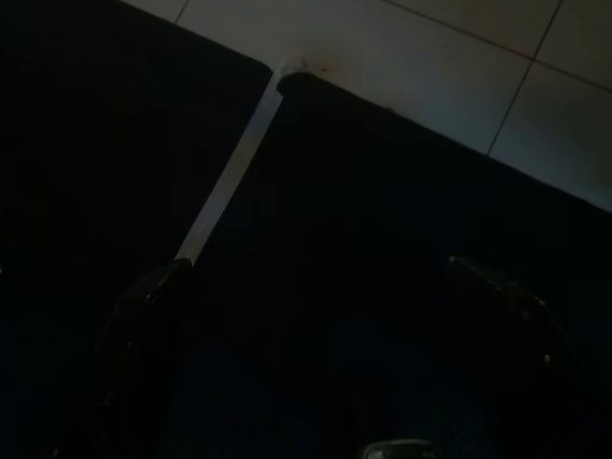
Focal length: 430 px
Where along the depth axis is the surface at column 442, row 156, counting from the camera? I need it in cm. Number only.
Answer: 66.8
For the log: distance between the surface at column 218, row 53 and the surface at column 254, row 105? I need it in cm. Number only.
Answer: 11.4
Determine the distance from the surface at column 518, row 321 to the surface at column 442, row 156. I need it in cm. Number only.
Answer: 62.7
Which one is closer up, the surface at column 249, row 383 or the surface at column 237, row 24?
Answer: surface at column 249, row 383
